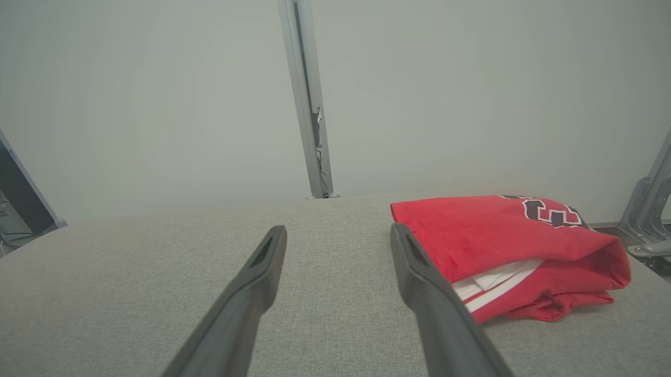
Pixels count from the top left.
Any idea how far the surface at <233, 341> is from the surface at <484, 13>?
0.789 meters
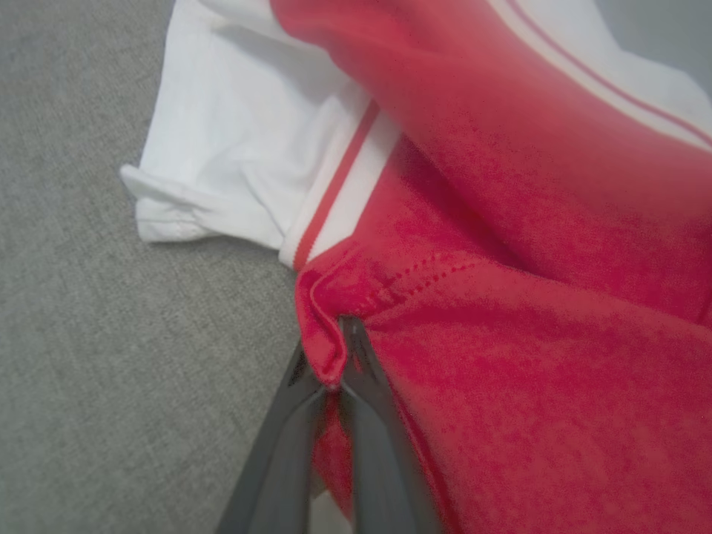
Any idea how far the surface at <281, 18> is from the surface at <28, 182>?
0.099 meters
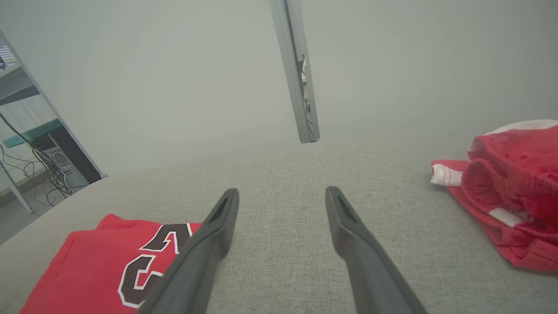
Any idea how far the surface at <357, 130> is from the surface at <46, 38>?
1.097 meters
